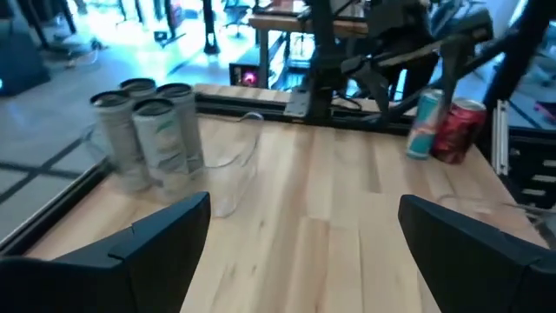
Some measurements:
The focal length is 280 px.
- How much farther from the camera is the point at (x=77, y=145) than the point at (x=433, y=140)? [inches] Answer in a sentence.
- In this image, the point at (x=77, y=145) is behind the point at (x=433, y=140) by roughly 57.4in.
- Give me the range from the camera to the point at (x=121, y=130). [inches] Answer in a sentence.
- Seen from the camera, the point at (x=121, y=130) lies at a depth of 15.8in.
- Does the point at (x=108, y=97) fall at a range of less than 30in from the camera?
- yep
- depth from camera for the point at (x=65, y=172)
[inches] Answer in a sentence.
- In this image, the depth of the point at (x=65, y=172) is roughly 69.7in.
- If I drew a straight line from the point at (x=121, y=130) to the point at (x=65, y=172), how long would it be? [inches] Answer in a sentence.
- The vector from the point at (x=121, y=130) to the point at (x=65, y=172) has a length of 70.4in.
